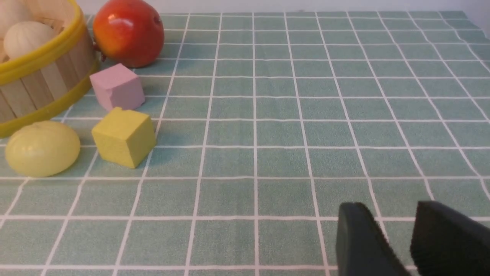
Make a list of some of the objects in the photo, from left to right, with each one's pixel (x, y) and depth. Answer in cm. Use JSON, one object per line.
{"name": "yellow wooden basket", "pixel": [38, 85], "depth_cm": 33.5}
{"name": "yellow potato", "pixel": [45, 148], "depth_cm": 28.3}
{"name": "pink cube", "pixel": [117, 85], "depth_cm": 34.0}
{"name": "yellow cube", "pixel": [124, 138], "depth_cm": 28.7}
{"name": "red apple", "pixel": [130, 33], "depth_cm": 38.1}

